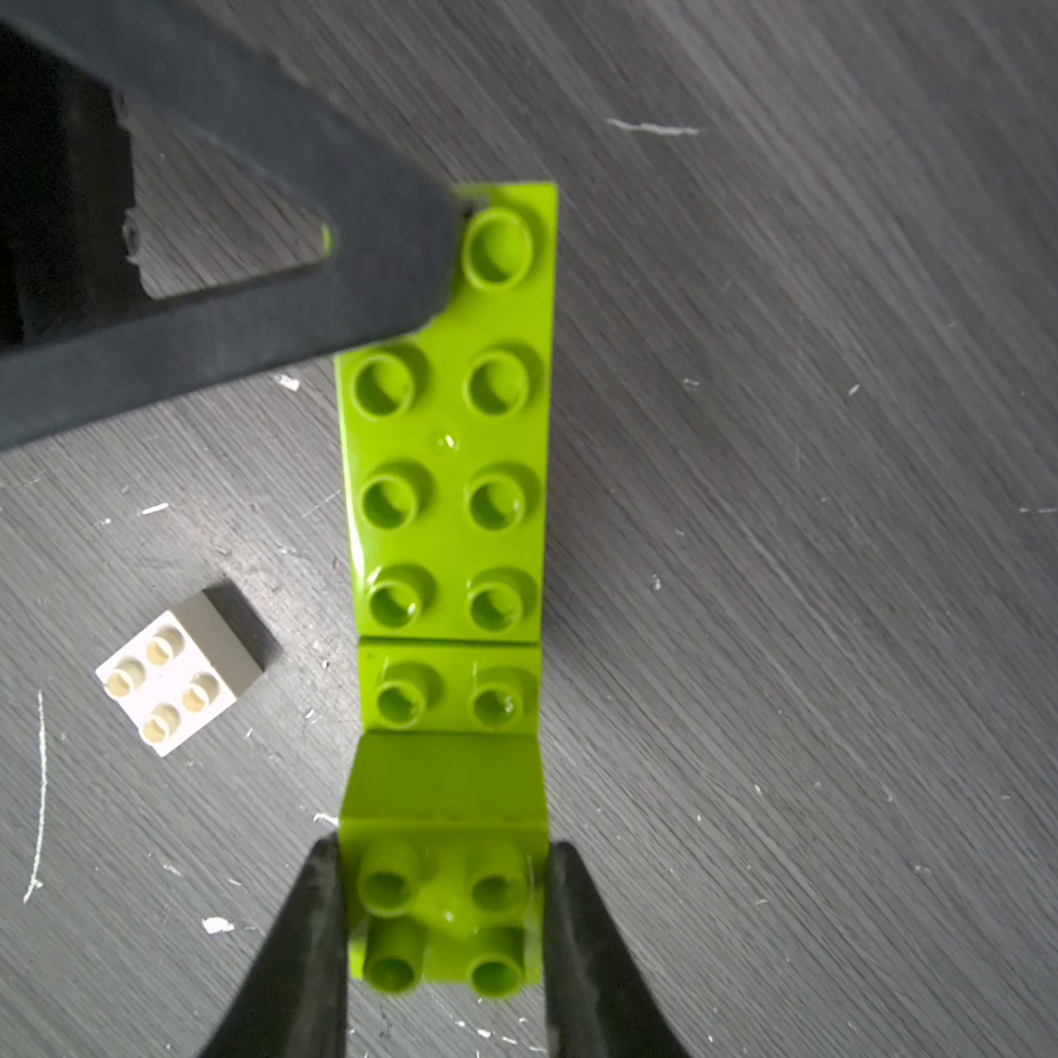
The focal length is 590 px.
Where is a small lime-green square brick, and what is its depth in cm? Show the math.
Position in the image: (445, 806)
Edges: (342, 861), (545, 868)
Span in pixels = √((545 - 342)² + (868 - 861)²) = 203 px
Physical span ≈ 3.0 cm
Distance from the camera = focal length × physical span / span in pixels = 590 × 3.0 / 203 = 8.7 cm
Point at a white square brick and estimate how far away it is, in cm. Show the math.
Position in the image: (175, 677)
Edges: (145, 630), (213, 718)
Span in pixels = √((213 - 145)² + (718 - 630)²) = 111 px
Physical span ≈ 3.0 cm
Distance from the camera = focal length × physical span / span in pixels = 590 × 3.0 / 111 = 15.9 cm
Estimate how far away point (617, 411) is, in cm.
16.4
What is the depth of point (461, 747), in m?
0.10
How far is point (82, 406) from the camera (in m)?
0.07
